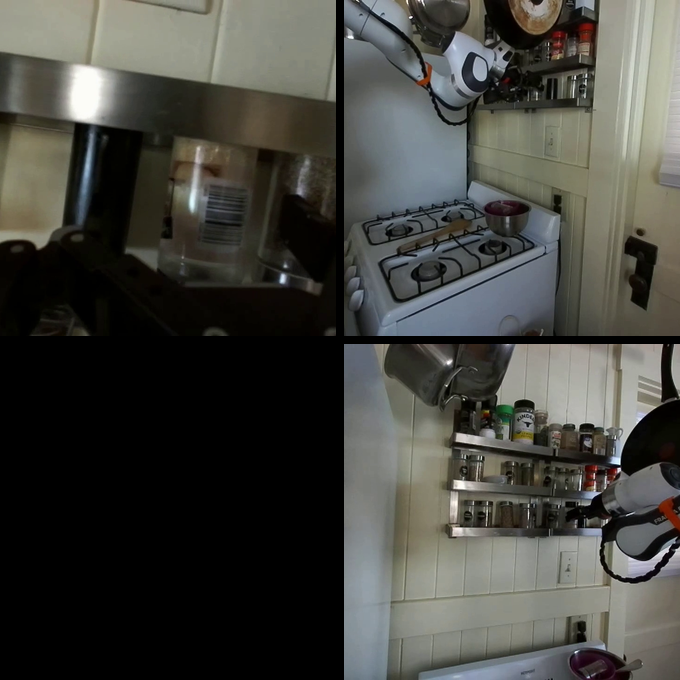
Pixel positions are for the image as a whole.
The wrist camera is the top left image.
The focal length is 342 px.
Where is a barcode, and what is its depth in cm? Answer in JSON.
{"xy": [223, 205], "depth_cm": 16.4}
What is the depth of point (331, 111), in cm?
15.3
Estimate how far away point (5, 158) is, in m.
0.232
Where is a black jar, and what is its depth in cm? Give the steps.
Position in the image: (104, 187)
Edges: (67, 184), (133, 193)
Apparent size = √((133 − 67)² + (193 − 184)²) = 67 px
Real size ≈ 3.8 cm
Distance = focal length × real size ÷ apparent size = 342 × 3.8 ÷ 67 = 19.4 cm
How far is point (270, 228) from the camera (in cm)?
19.8
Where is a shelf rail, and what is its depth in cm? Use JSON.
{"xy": [125, 98], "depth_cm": 14.7}
